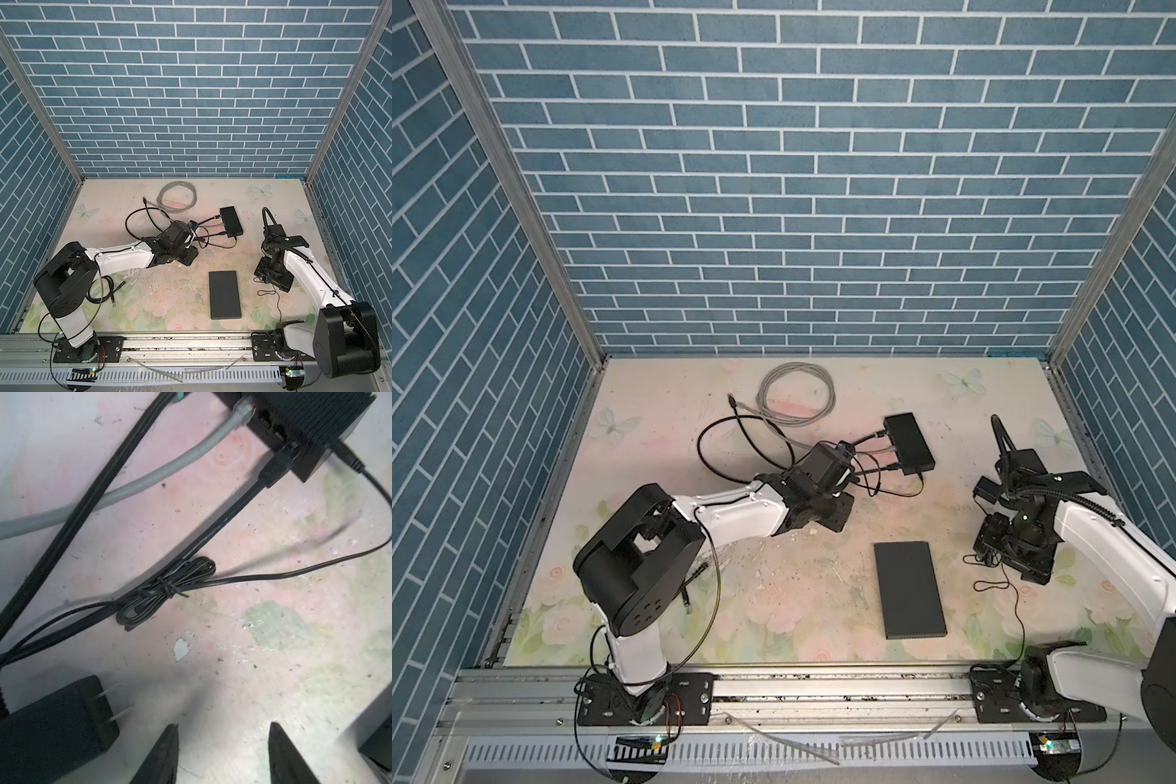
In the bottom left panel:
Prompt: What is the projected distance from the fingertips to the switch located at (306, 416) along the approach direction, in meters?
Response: 0.12

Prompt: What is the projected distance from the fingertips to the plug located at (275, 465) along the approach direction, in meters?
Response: 0.11

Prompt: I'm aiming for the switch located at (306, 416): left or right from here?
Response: right

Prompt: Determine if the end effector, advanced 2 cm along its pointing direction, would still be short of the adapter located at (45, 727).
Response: No.

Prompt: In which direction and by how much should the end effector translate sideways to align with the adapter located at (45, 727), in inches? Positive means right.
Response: -3

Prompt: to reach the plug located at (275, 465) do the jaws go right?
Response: Yes.

